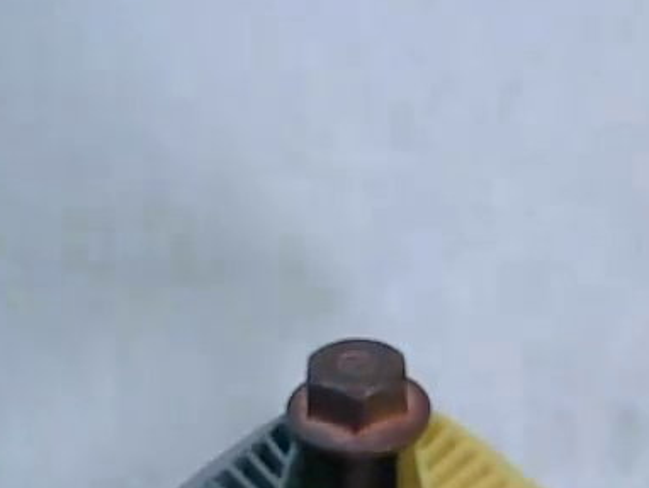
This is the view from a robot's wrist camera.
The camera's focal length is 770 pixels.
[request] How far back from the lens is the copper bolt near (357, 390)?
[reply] 11.1 cm
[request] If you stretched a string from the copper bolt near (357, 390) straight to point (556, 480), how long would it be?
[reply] 8.5 cm
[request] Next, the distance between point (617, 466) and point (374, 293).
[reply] 6.9 cm
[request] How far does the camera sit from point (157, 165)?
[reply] 18.8 cm
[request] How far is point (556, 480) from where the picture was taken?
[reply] 17.2 cm
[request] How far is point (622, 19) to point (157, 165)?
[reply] 11.5 cm
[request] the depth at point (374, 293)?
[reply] 18.0 cm
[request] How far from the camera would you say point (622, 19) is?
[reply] 17.7 cm
